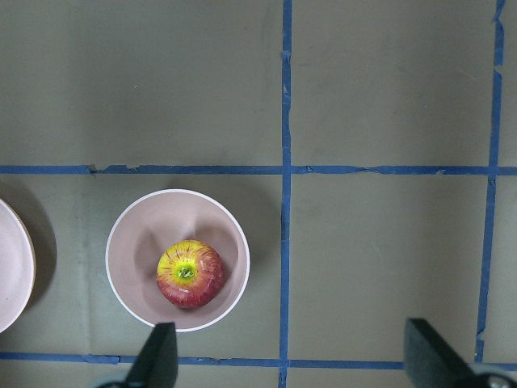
the apple near [189, 274] lateral side relative to the gripper - Left.
the apple near [189, 274] depth along approach from fingertips - 22.4 centimetres.
